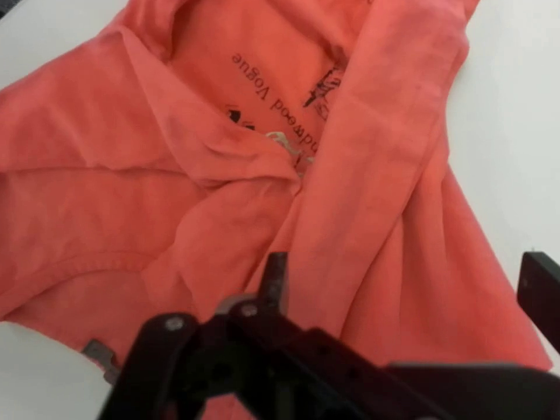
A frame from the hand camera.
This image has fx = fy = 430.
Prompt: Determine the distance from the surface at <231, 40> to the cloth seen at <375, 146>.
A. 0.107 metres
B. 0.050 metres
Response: A

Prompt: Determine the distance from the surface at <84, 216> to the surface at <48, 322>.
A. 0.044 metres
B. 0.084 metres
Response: B

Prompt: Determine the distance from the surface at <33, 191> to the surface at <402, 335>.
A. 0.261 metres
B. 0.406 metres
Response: A

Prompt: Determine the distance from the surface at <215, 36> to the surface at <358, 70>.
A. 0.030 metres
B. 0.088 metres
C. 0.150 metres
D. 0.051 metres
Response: B

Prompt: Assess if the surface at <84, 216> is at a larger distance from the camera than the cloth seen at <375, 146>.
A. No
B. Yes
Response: B

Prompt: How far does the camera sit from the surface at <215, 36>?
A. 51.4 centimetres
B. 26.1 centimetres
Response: B

